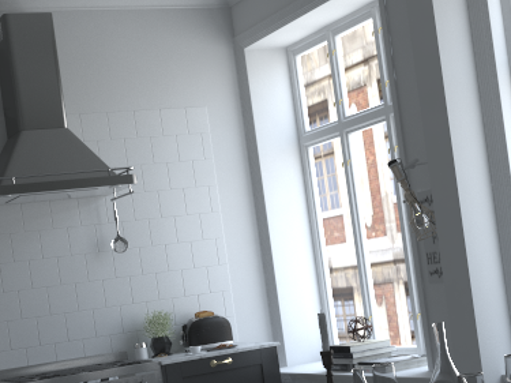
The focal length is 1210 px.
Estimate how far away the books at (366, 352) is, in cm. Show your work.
Edge pixels: (332, 353), (394, 349)
Actual size ≈ 35.1 cm
Apparent size = √((394 − 332)² + (353 − 349)²) = 62 px
Depth = focal length × actual size ÷ apparent size = 1210 × 35.1 ÷ 62 = 685.0 cm
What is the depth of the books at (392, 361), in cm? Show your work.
Edge pixels: (357, 366), (426, 361)
Actual size ≈ 37.5 cm
Apparent size = √((426 − 357)² + (366 − 361)²) = 69 px
Depth = focal length × actual size ÷ apparent size = 1210 × 37.5 ÷ 69 = 657.6 cm
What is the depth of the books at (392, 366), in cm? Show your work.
Edge pixels: (359, 366), (424, 364)
Actual size ≈ 35.4 cm
Apparent size = √((424 − 359)² + (366 − 364)²) = 65 px
Depth = focal length × actual size ÷ apparent size = 1210 × 35.4 ÷ 65 = 659.0 cm
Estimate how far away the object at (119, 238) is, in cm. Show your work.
Edge pixels: (117, 201), (117, 253)
Actual size ≈ 31.1 cm
Apparent size = 253 − 201 = 52 px
Depth = focal length × actual size ÷ apparent size = 1210 × 31.1 ÷ 52 = 723.7 cm
